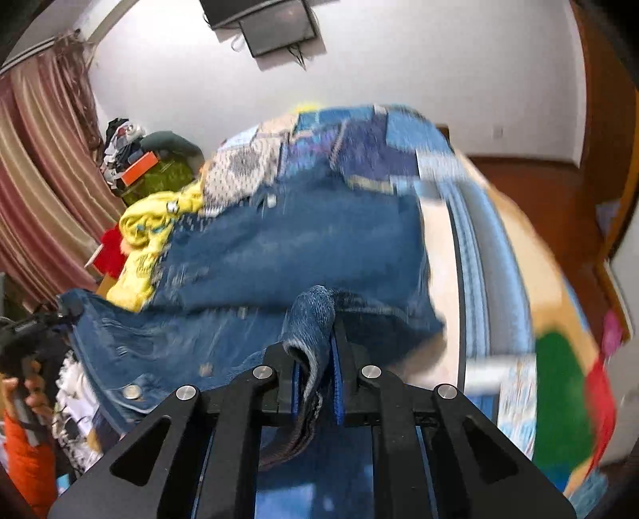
[INFO] sensor-to-jacket at (x=288, y=243) distance: 354 mm
[INFO] sensor-to-surface at (x=258, y=279) distance: 333 mm
[INFO] sensor-to-bedspread at (x=359, y=132) distance: 571 mm
[INFO] sensor-to-surface at (x=183, y=276) distance: 418 mm
